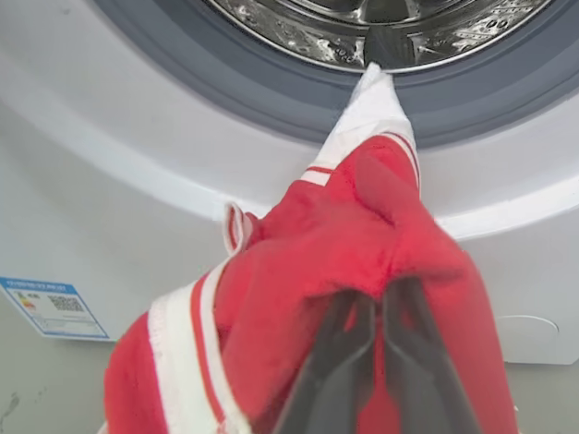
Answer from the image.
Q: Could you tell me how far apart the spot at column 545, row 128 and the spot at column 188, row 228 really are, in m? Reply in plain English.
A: The spot at column 545, row 128 and the spot at column 188, row 228 sit about 0.267 m from each other.
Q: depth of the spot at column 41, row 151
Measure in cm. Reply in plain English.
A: Relative to the camera, the spot at column 41, row 151 sits at a depth of 33.0 cm.
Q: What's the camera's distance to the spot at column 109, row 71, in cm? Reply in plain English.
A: The camera is separated from the spot at column 109, row 71 by 30.2 cm.
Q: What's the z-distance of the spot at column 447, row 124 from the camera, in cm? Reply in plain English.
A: Looking through the camera, the spot at column 447, row 124 is about 28.6 cm away.
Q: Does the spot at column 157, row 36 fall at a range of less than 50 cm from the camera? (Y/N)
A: Y.
